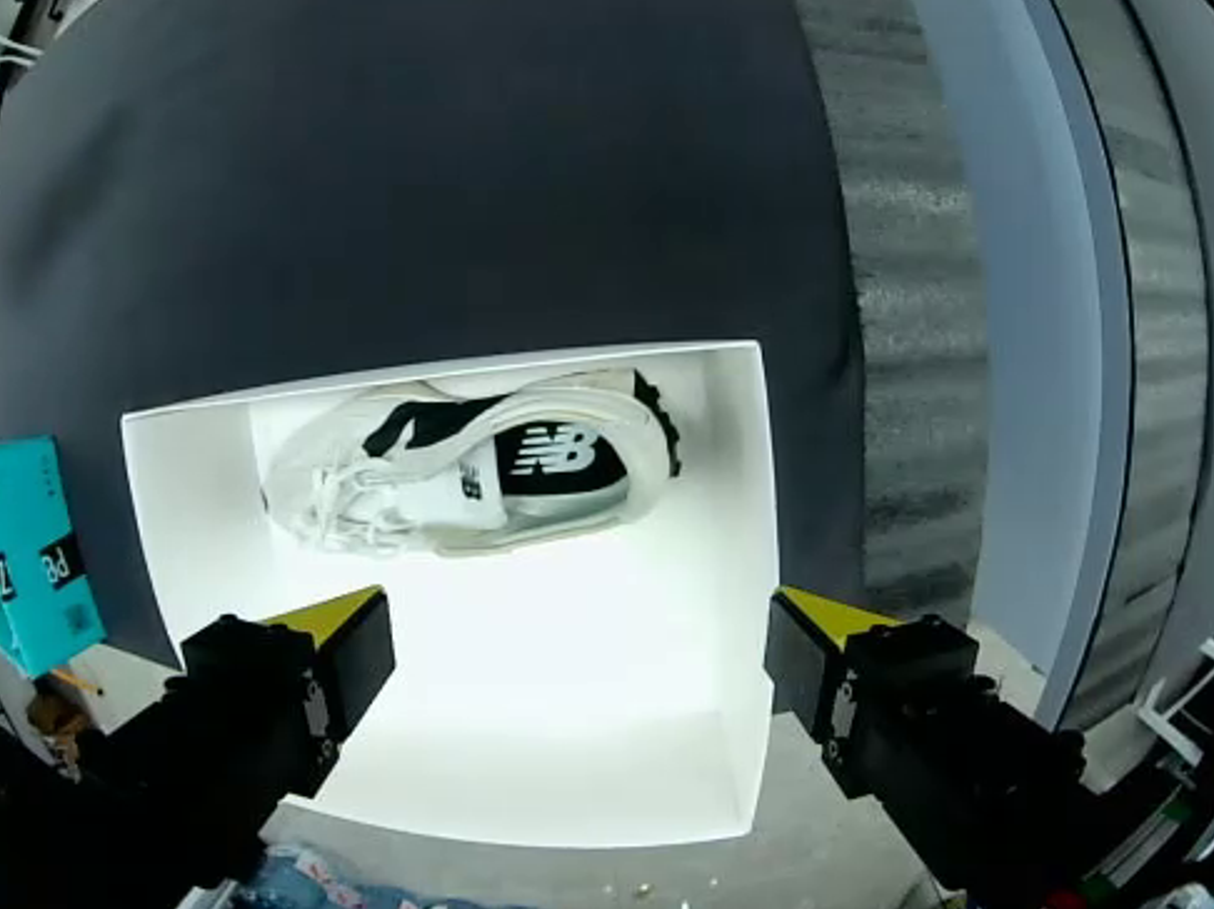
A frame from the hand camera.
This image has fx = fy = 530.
> What's the actual width across the shoe at [413, 465]? A rough figure will do.
~9 cm.
> checking depth order, the shoebox at [573, 697] or the shoe at [413, 465] nearer the camera?
The shoe.
